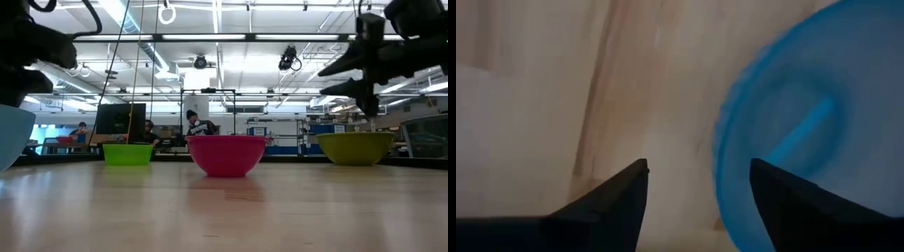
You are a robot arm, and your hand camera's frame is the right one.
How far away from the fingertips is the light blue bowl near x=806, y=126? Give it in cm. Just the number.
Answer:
11.8
